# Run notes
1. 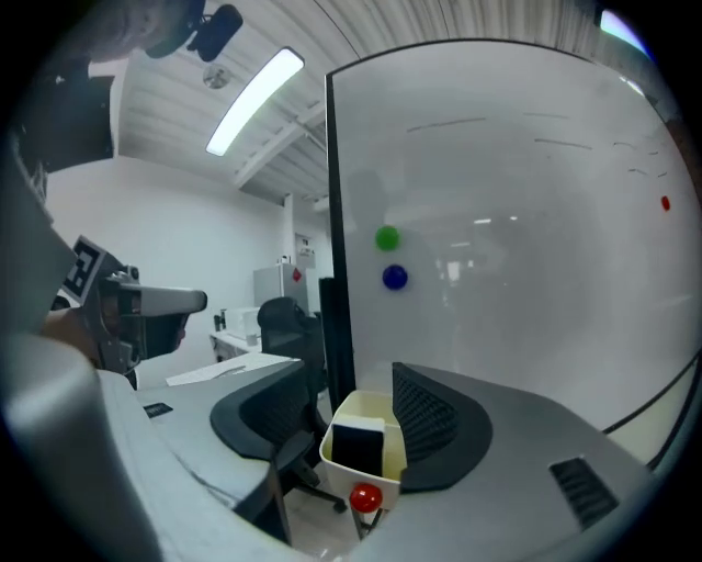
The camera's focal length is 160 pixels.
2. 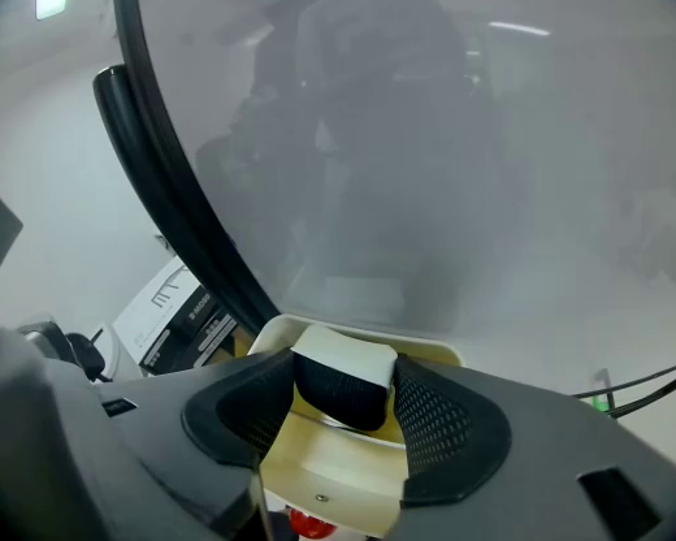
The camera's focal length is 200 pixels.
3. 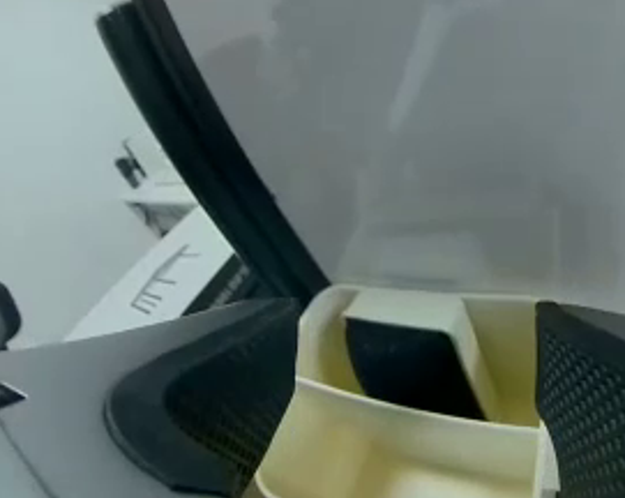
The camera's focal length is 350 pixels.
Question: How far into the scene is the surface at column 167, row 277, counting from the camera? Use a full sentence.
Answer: From the lens, the surface at column 167, row 277 is about 0.73 meters away.

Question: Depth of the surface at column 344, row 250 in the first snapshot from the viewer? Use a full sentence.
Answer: The depth of the surface at column 344, row 250 in the first snapshot is 0.23 meters.

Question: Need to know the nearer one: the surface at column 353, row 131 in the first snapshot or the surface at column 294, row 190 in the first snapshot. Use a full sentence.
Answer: Between the surface at column 353, row 131 in the first snapshot and the surface at column 294, row 190 in the first snapshot, the lens is nearest to the surface at column 353, row 131 in the first snapshot.

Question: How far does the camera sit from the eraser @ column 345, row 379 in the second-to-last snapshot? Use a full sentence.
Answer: The camera sees the eraser @ column 345, row 379 in the second-to-last snapshot at a depth of 0.10 meters.

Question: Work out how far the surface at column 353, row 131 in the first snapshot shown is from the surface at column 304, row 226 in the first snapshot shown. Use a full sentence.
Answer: The straight-line distance between the surface at column 353, row 131 in the first snapshot shown and the surface at column 304, row 226 in the first snapshot shown is 3.02 meters.

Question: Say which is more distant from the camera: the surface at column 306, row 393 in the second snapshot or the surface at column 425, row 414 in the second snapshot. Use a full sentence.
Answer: Between the surface at column 306, row 393 in the second snapshot and the surface at column 425, row 414 in the second snapshot, the object deeper in the scene is the surface at column 306, row 393 in the second snapshot.

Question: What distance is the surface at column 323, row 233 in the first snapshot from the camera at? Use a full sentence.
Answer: The distance between the lens and the surface at column 323, row 233 in the first snapshot is 3.46 meters.

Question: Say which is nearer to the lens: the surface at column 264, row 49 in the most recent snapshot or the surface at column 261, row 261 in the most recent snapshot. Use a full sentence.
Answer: When the surface at column 264, row 49 in the most recent snapshot and the surface at column 261, row 261 in the most recent snapshot are compared by distance to the camera, the closer is the surface at column 264, row 49 in the most recent snapshot.

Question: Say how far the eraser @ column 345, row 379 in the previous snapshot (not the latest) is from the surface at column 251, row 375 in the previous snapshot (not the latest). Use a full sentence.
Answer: The 3D distance between the eraser @ column 345, row 379 in the previous snapshot (not the latest) and the surface at column 251, row 375 in the previous snapshot (not the latest) comes to 0.05 meters.

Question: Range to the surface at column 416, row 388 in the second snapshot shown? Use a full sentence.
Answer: The camera depth at the surface at column 416, row 388 in the second snapshot shown is 0.08 meters.

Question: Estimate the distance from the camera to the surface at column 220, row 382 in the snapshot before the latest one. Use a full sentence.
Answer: The surface at column 220, row 382 in the snapshot before the latest one lies at roughly 0.07 meters from the camera.

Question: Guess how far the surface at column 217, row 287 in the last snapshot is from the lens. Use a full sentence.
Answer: Judging by eye, the surface at column 217, row 287 in the last snapshot is 0.64 meters from the camera.

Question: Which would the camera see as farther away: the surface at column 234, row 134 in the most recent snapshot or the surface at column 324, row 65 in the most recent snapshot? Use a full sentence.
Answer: Between the surface at column 234, row 134 in the most recent snapshot and the surface at column 324, row 65 in the most recent snapshot, the more distant from the lens is the surface at column 234, row 134 in the most recent snapshot.

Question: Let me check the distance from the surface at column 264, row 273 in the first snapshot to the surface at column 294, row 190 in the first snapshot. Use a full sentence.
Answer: The vector from the surface at column 264, row 273 in the first snapshot to the surface at column 294, row 190 in the first snapshot has a length of 1.70 meters.

